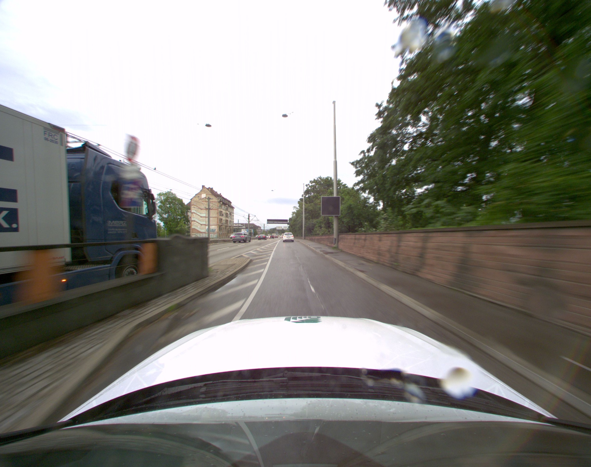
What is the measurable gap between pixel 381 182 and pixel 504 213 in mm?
12162

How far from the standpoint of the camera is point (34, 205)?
5129 mm

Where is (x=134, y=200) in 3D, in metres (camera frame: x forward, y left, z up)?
(4.83, 3.62, 0.68)

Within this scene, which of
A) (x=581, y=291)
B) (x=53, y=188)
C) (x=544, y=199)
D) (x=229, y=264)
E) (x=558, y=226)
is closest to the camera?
(x=581, y=291)

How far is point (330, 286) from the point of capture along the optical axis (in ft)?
20.3

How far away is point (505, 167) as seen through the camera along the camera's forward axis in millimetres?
5229

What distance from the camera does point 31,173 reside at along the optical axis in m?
5.08

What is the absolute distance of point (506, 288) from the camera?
3.98 meters

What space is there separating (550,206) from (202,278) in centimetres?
838

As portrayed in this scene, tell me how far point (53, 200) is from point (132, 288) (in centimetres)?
258

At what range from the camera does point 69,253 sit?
4886 millimetres

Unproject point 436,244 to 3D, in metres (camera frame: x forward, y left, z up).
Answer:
(5.95, -3.69, -0.31)

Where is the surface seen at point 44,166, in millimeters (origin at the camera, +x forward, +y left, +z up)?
(4481, 5162, 1311)

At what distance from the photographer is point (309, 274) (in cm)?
775

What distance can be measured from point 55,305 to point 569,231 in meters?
7.19

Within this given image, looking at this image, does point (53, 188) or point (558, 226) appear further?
point (53, 188)

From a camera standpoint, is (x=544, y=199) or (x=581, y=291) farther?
(x=544, y=199)

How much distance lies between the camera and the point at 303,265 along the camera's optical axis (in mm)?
9907

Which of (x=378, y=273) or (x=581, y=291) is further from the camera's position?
(x=378, y=273)

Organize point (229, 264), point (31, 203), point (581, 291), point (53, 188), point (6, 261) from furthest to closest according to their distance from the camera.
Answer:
1. point (229, 264)
2. point (31, 203)
3. point (53, 188)
4. point (6, 261)
5. point (581, 291)

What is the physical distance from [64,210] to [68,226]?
35 centimetres

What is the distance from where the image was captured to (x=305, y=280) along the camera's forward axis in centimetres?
698

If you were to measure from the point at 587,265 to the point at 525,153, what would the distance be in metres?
3.33
